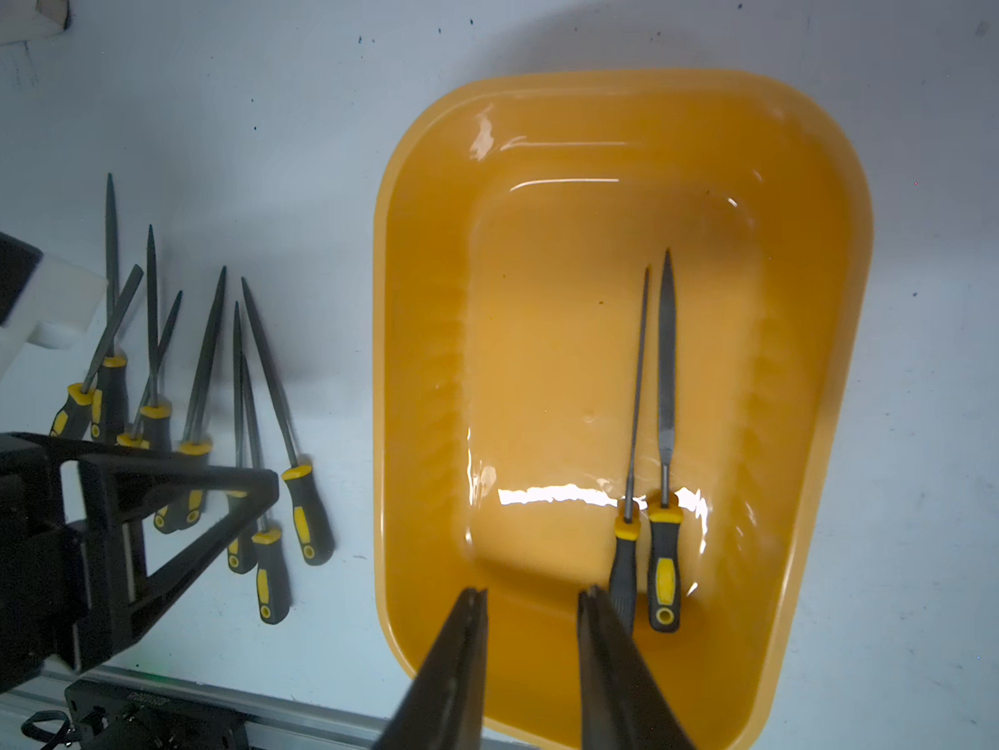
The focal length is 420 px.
Between the shallow yellow plastic storage box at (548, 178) and the black-and-yellow handle at (311, 522), my fingertips are closest to the shallow yellow plastic storage box.
